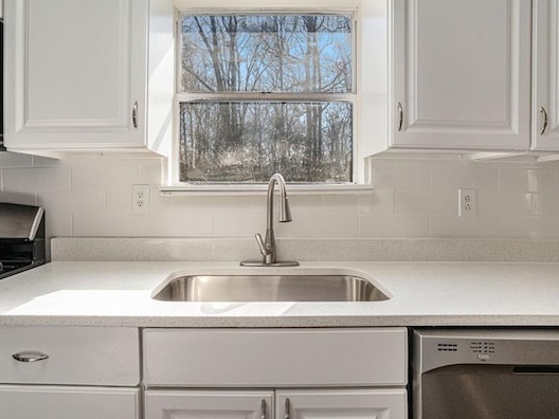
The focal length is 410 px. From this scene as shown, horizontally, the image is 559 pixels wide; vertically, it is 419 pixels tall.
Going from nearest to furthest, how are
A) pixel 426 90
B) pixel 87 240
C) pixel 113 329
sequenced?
pixel 113 329, pixel 426 90, pixel 87 240

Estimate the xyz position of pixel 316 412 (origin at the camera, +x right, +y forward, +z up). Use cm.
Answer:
(9, 103, -51)

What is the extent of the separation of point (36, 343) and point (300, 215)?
1.05 m

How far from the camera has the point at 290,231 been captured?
172cm

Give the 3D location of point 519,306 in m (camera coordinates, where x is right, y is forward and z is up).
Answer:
(0.63, 1.09, -0.25)

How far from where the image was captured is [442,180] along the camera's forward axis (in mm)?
1740

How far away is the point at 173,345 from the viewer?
998 millimetres

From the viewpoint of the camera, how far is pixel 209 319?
99 cm

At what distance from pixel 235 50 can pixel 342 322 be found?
1.32 meters

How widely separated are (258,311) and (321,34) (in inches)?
52.5

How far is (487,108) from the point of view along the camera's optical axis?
4.56 feet

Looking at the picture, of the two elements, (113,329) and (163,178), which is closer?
(113,329)

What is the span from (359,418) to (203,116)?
132cm

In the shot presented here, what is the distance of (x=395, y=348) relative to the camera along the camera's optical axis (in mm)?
1024

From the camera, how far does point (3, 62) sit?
1.32 meters

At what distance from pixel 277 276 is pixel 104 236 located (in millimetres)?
749

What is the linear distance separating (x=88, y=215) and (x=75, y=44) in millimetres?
688

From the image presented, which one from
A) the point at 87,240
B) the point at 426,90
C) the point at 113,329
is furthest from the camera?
the point at 87,240

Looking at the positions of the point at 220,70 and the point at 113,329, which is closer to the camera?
the point at 113,329

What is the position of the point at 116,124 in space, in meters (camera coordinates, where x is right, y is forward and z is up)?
(-0.54, 1.32, 0.28)

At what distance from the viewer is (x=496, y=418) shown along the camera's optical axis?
102 centimetres

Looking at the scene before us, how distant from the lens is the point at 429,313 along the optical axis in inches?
40.4
